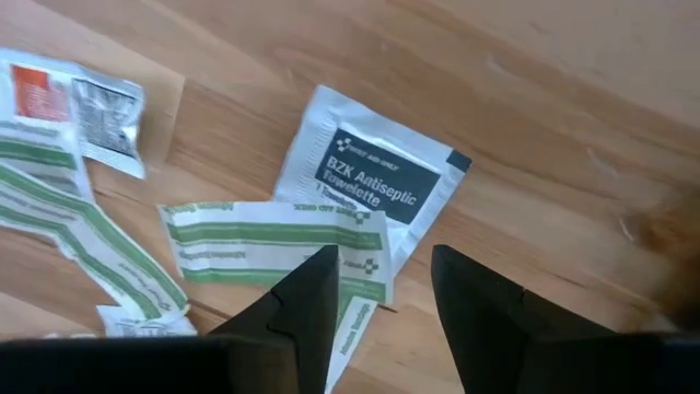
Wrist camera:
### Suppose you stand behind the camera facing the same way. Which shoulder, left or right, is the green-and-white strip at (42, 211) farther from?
right

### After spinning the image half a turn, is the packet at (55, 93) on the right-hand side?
yes

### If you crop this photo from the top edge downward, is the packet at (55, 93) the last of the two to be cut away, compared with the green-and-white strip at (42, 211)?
no

